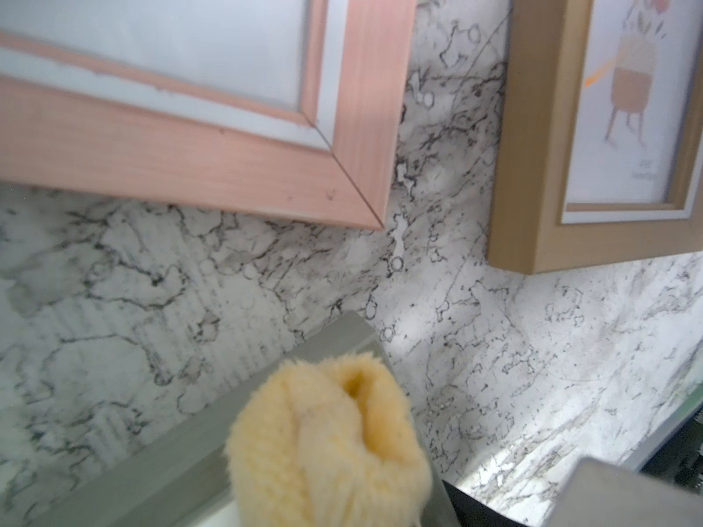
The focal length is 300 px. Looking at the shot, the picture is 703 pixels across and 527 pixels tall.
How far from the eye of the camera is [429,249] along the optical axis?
4.51 inches

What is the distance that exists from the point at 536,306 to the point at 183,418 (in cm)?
15.7

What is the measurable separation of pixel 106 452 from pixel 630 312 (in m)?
0.26

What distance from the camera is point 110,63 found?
0.193 ft

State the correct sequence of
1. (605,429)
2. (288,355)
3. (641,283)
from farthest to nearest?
1. (605,429)
2. (641,283)
3. (288,355)

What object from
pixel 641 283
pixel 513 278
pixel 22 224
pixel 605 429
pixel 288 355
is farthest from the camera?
pixel 605 429

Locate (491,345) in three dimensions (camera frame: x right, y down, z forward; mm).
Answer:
(66, 37, 141)

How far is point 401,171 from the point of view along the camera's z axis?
0.338ft

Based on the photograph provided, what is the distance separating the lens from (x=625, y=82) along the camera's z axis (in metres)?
0.13

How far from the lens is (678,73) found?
14.0 cm

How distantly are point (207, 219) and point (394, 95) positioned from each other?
60 mm

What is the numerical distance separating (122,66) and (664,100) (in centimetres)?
21.0

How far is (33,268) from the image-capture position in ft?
0.23

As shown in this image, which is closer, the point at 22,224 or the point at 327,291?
the point at 22,224

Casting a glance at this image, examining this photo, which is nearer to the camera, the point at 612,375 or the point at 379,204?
the point at 379,204

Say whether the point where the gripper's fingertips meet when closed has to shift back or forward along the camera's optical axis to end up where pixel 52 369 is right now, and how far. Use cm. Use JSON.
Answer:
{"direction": "back", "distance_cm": 2.1}

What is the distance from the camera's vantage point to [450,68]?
0.339 ft

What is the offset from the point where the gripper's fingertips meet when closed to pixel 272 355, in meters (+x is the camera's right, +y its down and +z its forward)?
(-0.024, -0.023, 0.003)

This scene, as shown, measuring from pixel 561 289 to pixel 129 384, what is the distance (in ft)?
0.61

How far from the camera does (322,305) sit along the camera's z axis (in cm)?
10.1

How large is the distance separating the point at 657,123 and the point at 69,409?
249mm

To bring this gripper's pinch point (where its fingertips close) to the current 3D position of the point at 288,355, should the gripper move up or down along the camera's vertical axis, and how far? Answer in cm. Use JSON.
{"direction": "up", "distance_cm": 2.3}

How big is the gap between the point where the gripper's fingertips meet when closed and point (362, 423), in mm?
29

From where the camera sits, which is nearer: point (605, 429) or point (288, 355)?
point (288, 355)

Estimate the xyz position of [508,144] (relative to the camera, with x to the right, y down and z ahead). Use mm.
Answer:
(61, -43, 116)

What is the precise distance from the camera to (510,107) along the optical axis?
0.374 feet

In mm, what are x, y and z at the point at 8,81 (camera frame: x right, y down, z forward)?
(-59, -30, 50)
